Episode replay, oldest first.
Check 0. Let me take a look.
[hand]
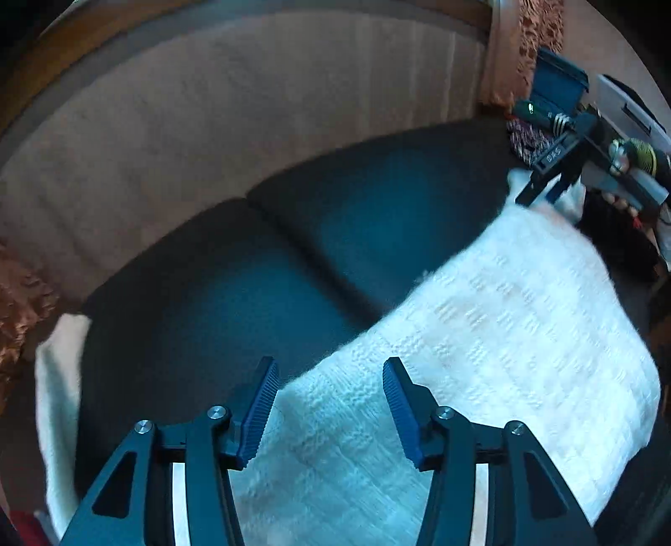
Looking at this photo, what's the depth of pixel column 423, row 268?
0.288 meters

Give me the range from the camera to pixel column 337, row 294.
0.279 meters

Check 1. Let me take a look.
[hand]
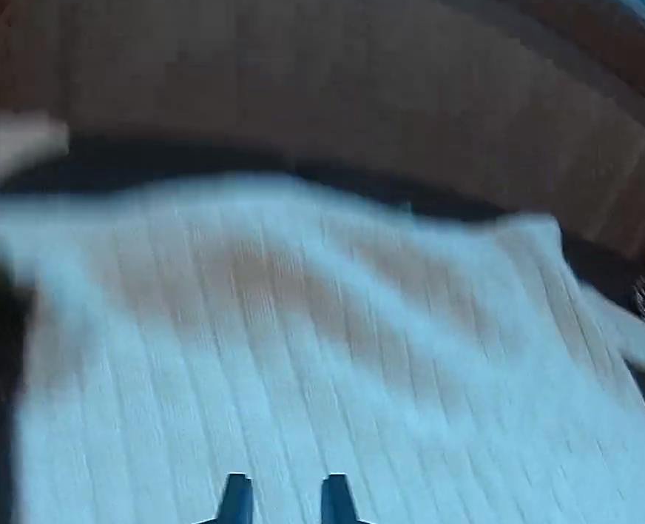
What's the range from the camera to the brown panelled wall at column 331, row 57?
0.664 meters

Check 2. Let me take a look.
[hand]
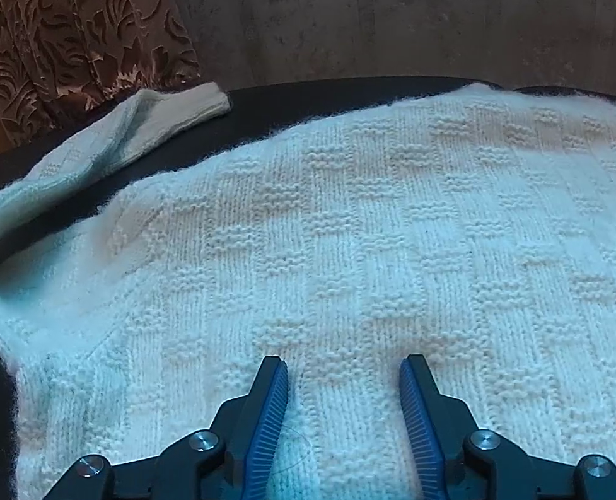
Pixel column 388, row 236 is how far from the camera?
0.156 meters

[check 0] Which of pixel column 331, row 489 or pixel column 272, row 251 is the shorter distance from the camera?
Pixel column 331, row 489

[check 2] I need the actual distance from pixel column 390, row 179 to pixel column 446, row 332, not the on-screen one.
0.080 meters

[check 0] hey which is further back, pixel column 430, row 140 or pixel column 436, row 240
Pixel column 430, row 140

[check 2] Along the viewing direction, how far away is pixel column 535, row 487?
0.057 meters

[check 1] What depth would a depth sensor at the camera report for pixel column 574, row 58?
0.673 meters

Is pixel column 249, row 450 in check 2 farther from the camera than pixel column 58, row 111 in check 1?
No

